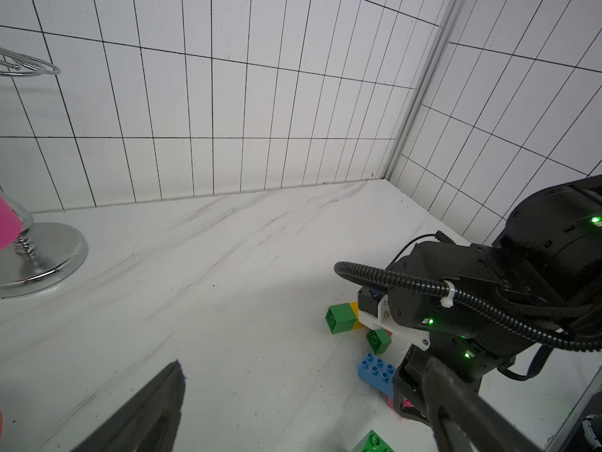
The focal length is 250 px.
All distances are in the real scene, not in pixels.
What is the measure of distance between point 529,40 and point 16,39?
98.5 cm

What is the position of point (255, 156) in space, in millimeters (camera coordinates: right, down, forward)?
(-118, -171, 660)

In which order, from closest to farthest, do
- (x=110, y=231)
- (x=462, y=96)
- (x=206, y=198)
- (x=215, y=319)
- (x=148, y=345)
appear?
(x=148, y=345), (x=215, y=319), (x=110, y=231), (x=206, y=198), (x=462, y=96)

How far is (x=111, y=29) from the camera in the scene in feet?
1.344

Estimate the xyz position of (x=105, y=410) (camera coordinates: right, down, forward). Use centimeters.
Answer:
(-22.7, 19.9, 28.4)

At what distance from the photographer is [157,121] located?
50.9cm

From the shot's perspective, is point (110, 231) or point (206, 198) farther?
point (206, 198)

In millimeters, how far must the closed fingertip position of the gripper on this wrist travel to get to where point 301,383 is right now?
304

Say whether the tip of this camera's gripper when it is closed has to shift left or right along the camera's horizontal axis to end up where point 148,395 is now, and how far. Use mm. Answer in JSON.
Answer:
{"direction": "left", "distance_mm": 41}

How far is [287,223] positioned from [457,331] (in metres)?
0.465

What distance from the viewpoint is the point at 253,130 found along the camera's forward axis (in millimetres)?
622

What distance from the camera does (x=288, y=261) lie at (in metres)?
0.526

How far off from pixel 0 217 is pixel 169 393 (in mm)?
352

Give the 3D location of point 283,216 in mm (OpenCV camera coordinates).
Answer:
(-43, -23, 641)

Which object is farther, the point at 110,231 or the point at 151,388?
the point at 110,231

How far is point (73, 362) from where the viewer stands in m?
0.311

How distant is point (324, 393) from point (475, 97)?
0.781 metres

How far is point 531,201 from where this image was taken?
20.0cm

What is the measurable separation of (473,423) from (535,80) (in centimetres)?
81.5

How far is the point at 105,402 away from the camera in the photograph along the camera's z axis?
0.290 metres

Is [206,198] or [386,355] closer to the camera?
[386,355]

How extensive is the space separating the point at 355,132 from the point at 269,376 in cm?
66.7

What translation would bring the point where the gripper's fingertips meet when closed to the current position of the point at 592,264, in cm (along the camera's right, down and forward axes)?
(17.9, -2.9, 6.4)

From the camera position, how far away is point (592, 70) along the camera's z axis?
0.532 meters

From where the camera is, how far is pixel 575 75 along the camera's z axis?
55.2 centimetres

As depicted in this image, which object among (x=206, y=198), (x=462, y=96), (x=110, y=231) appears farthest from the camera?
(x=462, y=96)

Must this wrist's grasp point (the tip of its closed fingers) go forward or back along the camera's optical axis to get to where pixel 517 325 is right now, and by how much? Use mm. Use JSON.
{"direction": "forward", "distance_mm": 73}
